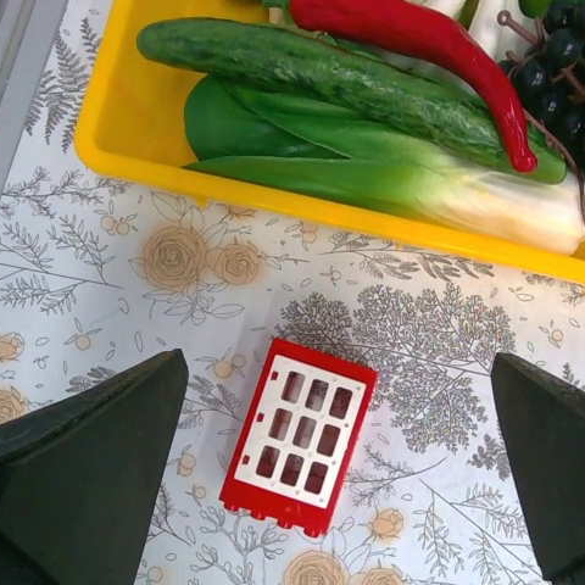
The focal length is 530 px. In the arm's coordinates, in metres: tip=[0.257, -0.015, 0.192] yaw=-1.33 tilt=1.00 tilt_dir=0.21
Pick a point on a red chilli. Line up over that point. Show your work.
Red chilli: pixel (394, 24)
Where the gripper would land: (328, 363)
Gap right in the picture: about 0.030 m
Gap up in the picture: about 0.168 m
Picture right, in the arm's axes = (cos(yaw), sin(yaw)) = (cos(-1.33), sin(-1.33)) = (0.238, -0.971)
Picture up, in the arm's axes = (-sin(yaw), cos(yaw)) = (0.971, 0.238)
Move = gap right * picture right + gap up * picture up = 0.030 * (0.238, -0.971) + 0.168 * (0.971, 0.238) = (0.170, 0.011) m
New position = tip + move = (0.257, -0.015) + (0.170, 0.011) = (0.427, -0.004) m
Distance to move = sqrt(0.170^2 + 0.011^2) = 0.170 m
Lined up already (within 0.02 m)? 0.170 >= 0.02, so no
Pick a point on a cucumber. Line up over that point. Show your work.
Cucumber: pixel (261, 55)
Where the gripper would land: (328, 363)
Gap right in the picture: about -0.035 m
Gap up in the picture: about 0.146 m
Picture right, in the arm's axes = (cos(yaw), sin(yaw)) = (cos(-1.33), sin(-1.33)) = (0.238, -0.971)
Picture up, in the arm's axes = (-sin(yaw), cos(yaw)) = (0.971, 0.238)
Move = gap right * picture right + gap up * picture up = -0.035 * (0.238, -0.971) + 0.146 * (0.971, 0.238) = (0.133, 0.069) m
New position = tip + move = (0.257, -0.015) + (0.133, 0.069) = (0.390, 0.054) m
Distance to move = sqrt(0.133^2 + 0.069^2) = 0.150 m
Lined up already (within 0.02 m)? 0.150 >= 0.02, so no
